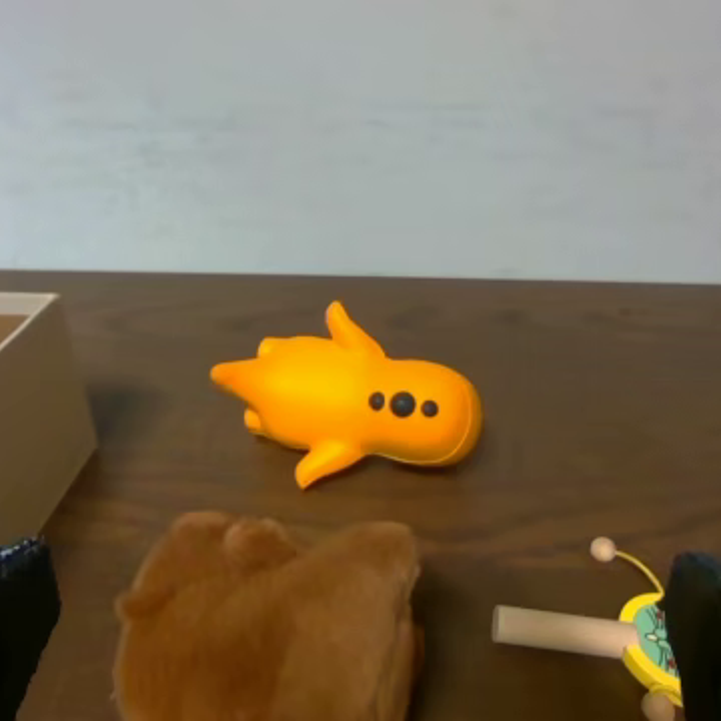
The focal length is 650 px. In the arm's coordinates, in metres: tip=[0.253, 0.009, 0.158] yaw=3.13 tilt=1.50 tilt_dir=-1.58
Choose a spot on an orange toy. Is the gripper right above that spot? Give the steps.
Orange toy: pixel (361, 401)
Where the gripper would land: below the picture
Offset right in the picture ≈ -0.004 m
Offset up in the picture ≈ 0.224 m
Picture right, in the arm's axes = (cos(yaw), sin(yaw)) = (cos(3.13), sin(3.13)) = (-1.000, 0.012)
Picture up, in the arm's axes = (-sin(yaw), cos(yaw)) = (-0.012, -1.000)
Move = offset right × picture right + offset up × picture up = -0.004 × (-1.000, 0.012) + 0.224 × (-0.012, -1.000) = (0.001, -0.224) m
Goal = tip + move = (0.253, 0.009) + (0.001, -0.224) = (0.254, -0.215) m
Distance to move = √(0.001² + (-0.224)²) = 0.224 m
Lined up (within 0.02 m)? 0.224 ≥ 0.02, so no
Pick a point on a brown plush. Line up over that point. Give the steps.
Brown plush: pixel (271, 613)
Where the gripper would land: below the picture
Offset right in the picture ≈ -0.033 m
Offset up in the picture ≈ 0.077 m
Picture right, in the arm's axes = (cos(yaw), sin(yaw)) = (cos(3.13), sin(3.13)) = (-1.000, 0.012)
Picture up, in the arm's axes = (-sin(yaw), cos(yaw)) = (-0.012, -1.000)
Move = offset right × picture right + offset up × picture up = -0.033 × (-1.000, 0.012) + 0.077 × (-0.012, -1.000) = (0.032, -0.077) m
Goal = tip + move = (0.253, 0.009) + (0.032, -0.077) = (0.285, -0.068) m
Distance to move = √(0.032² + (-0.077)²) = 0.083 m
Already lined up (within 0.02 m)? 0.083 ≥ 0.02, so no
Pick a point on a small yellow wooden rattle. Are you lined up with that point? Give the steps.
Small yellow wooden rattle: pixel (613, 639)
Where the gripper would land: below the picture
Offset right in the picture ≈ 0.097 m
Offset up in the picture ≈ 0.111 m
Picture right, in the arm's axes = (cos(yaw), sin(yaw)) = (cos(3.13), sin(3.13)) = (-1.000, 0.012)
Picture up, in the arm's axes = (-sin(yaw), cos(yaw)) = (-0.012, -1.000)
Move = offset right × picture right + offset up × picture up = 0.097 × (-1.000, 0.012) + 0.111 × (-0.012, -1.000) = (-0.098, -0.110) m
Goal = tip + move = (0.253, 0.009) + (-0.098, -0.110) = (0.155, -0.101) m
Distance to move = √((-0.098)² + (-0.110)²) = 0.147 m
Lined up (within 0.02 m)? 0.147 ≥ 0.02, so no
